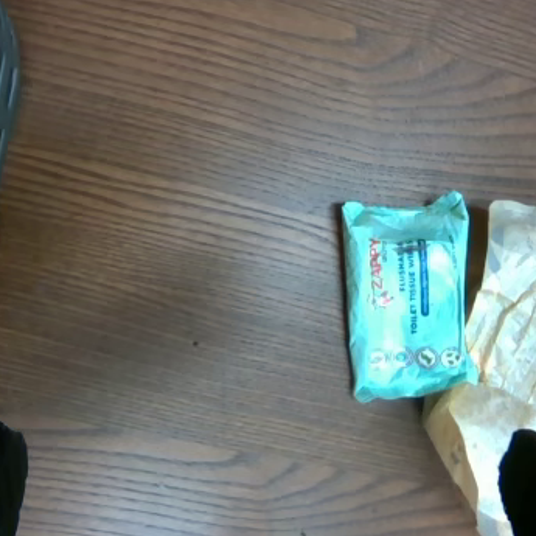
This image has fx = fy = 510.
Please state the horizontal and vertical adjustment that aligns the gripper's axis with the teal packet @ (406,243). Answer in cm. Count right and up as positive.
8.9, -4.6

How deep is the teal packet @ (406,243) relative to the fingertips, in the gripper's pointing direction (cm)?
21.2

